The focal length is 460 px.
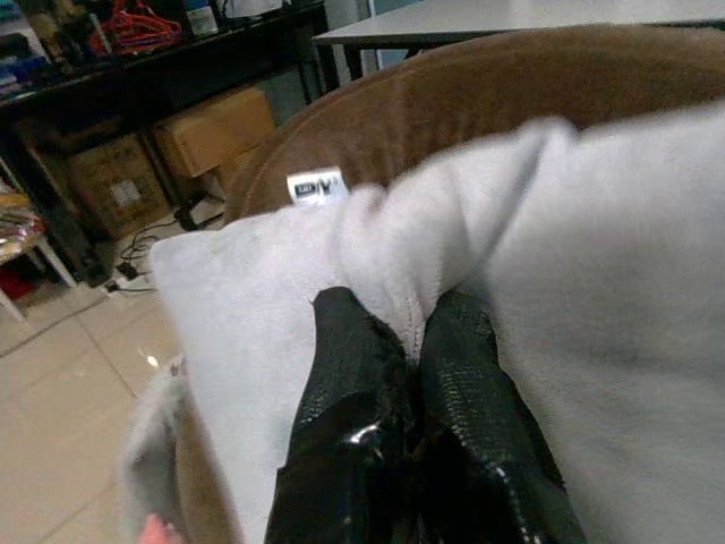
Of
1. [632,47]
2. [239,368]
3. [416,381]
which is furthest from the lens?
[632,47]

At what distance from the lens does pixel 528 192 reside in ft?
0.321

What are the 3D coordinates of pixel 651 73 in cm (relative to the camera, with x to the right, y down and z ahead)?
(31.2, -21.0, 49.4)

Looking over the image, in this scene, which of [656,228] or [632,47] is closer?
[656,228]

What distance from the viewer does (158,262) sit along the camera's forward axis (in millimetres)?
152

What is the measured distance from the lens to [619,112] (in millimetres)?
510

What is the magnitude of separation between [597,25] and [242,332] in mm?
648

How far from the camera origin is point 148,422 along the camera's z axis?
677 mm

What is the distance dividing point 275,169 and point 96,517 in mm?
827

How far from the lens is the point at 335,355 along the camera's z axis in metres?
0.070

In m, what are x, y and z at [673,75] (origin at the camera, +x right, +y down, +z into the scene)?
(0.324, -0.201, 0.479)

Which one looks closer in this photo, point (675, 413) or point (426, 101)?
point (675, 413)

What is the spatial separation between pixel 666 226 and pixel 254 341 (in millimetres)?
98

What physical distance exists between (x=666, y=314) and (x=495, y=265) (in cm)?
3.2

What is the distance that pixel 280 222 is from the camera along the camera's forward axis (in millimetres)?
134

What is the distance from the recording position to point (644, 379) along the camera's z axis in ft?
0.291

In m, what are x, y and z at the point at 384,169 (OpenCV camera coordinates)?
(0.035, -0.153, 0.714)

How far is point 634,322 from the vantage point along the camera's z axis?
0.292 feet

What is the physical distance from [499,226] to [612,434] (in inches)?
1.81

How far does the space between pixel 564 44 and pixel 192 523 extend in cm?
73.4

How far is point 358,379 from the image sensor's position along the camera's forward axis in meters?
0.065

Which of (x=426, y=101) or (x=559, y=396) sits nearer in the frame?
(x=559, y=396)

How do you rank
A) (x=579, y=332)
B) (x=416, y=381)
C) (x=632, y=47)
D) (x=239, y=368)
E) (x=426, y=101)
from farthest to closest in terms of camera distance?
(x=426, y=101) → (x=632, y=47) → (x=239, y=368) → (x=579, y=332) → (x=416, y=381)
